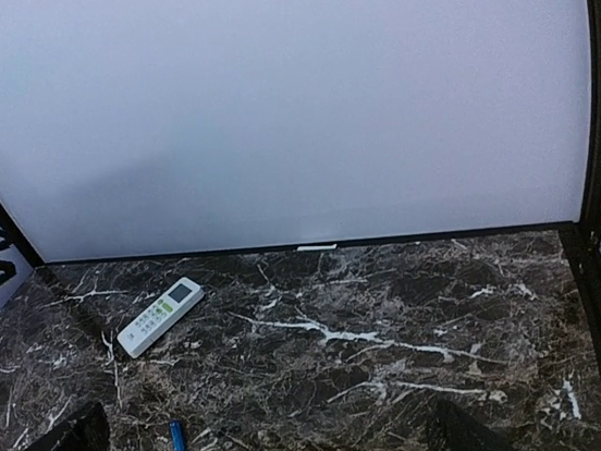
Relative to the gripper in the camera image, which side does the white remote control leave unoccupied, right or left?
Right
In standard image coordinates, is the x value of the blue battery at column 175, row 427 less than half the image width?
Yes
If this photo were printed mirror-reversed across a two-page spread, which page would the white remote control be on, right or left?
Right
